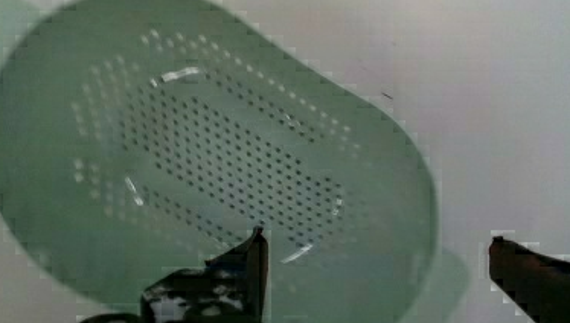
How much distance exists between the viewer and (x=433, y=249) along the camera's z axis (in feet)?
1.026

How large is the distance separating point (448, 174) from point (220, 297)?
240mm

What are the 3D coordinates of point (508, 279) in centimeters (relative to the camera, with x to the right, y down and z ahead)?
(7.3, 3.9, 15.5)

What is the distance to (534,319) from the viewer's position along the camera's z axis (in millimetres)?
142

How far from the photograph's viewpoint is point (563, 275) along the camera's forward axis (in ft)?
0.420

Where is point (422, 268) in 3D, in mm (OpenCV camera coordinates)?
(92, 71, 313)

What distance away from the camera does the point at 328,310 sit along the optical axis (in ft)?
1.032

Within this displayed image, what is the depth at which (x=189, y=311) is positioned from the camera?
0.103 m

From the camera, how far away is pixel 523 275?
0.491ft

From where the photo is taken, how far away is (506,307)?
30.7 cm

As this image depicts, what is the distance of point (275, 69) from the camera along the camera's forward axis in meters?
0.299

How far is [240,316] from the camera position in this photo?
100mm

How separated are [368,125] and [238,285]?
20.5cm

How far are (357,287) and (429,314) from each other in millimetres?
50

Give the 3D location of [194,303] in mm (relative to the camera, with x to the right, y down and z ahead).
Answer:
(-21, 32, 107)
